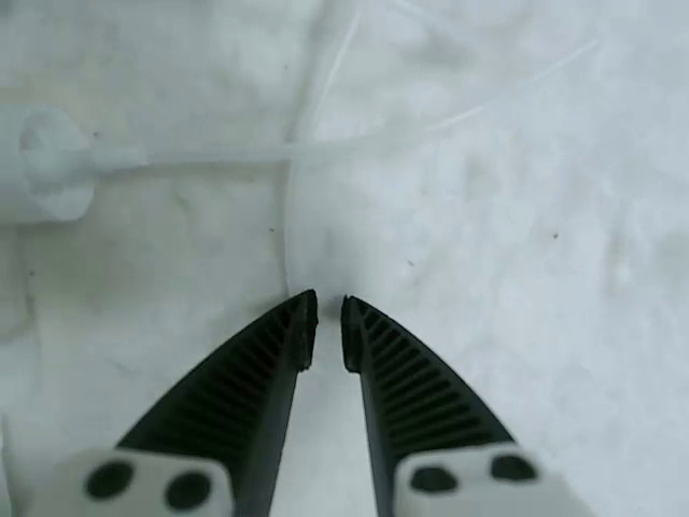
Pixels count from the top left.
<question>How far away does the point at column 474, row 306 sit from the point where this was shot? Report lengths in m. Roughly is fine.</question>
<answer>0.13</answer>
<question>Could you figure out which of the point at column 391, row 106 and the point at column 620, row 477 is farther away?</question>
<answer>point at column 620, row 477</answer>
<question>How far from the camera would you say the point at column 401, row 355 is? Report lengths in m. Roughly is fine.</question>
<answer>0.11</answer>
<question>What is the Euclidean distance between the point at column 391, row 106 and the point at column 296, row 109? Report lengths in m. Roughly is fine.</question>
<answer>0.02</answer>
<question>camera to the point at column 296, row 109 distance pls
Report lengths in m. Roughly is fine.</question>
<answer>0.11</answer>
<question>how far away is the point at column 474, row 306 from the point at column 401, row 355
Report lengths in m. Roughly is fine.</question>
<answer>0.04</answer>
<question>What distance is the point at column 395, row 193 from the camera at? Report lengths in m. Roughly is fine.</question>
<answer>0.12</answer>
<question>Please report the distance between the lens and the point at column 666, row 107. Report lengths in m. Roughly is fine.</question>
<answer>0.12</answer>
